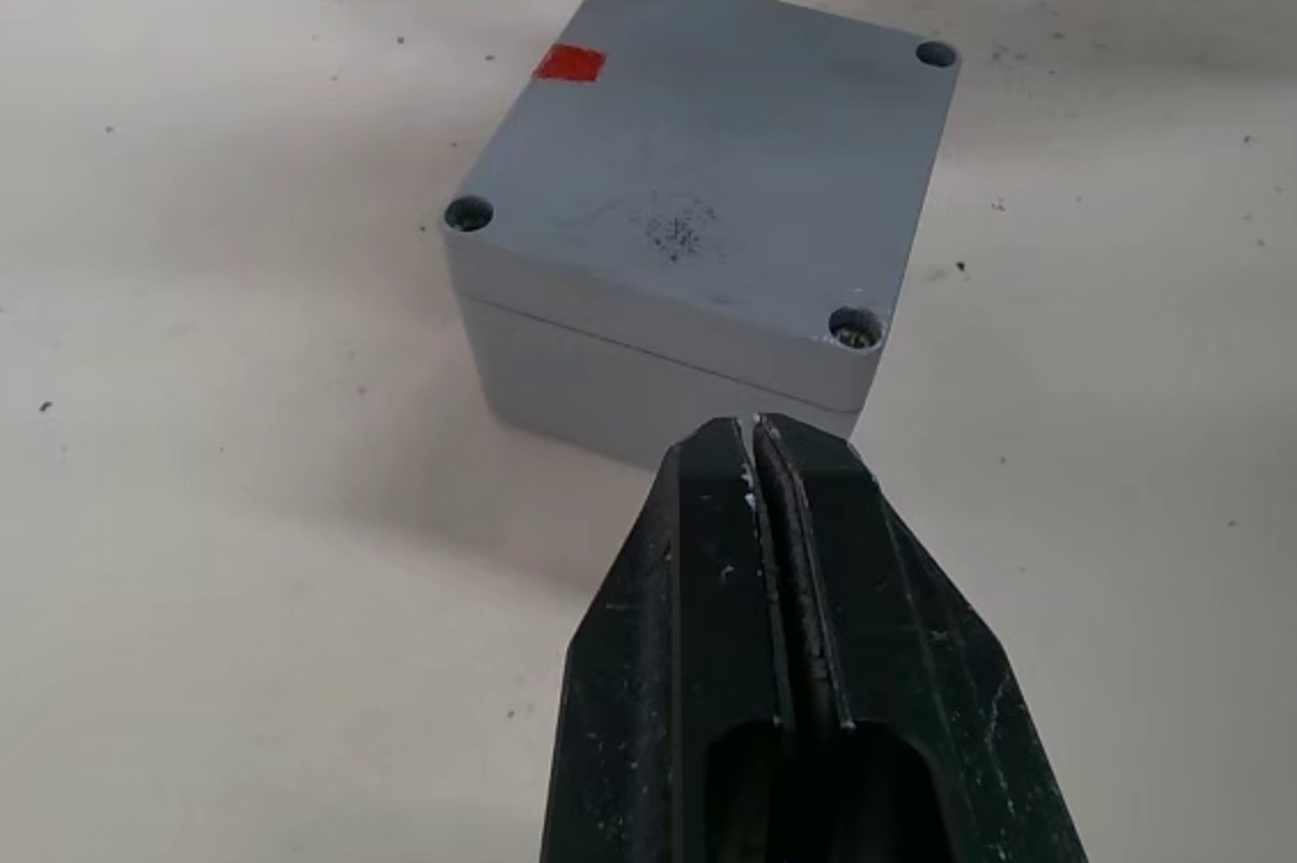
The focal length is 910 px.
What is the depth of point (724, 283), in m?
0.133
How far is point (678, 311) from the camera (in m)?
0.134
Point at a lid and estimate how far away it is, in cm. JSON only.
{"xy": [705, 177], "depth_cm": 14.5}
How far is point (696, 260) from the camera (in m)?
0.135
